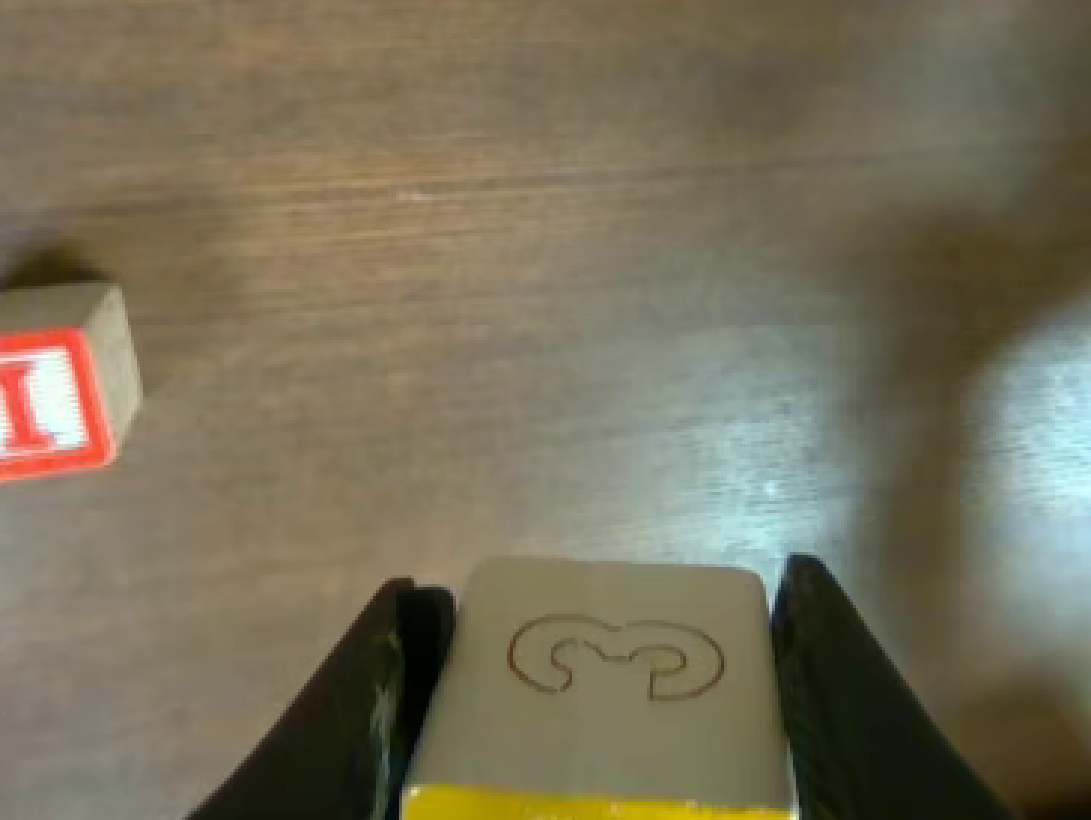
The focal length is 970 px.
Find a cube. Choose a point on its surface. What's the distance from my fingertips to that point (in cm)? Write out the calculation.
Where the fingertips would meet: pixel (569, 633), depth ≈ 9.5 cm
Cube: pixel (25, 368), depth ≈ 18.4 cm
Ahead = object depth − fingertip depth = 18.4 − 9.5 = 8.9 cm
Right of the fingertips ≈ -10.5 cm
Down from the fingertips ≈ -1.9 cm
Total distance = √(ahead² + right² + down²) = √(8.9² + (-10.5)² + (-1.9)²) = 13.9 cm
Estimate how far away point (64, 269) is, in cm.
20.9
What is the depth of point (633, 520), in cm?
26.0
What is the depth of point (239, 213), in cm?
21.3
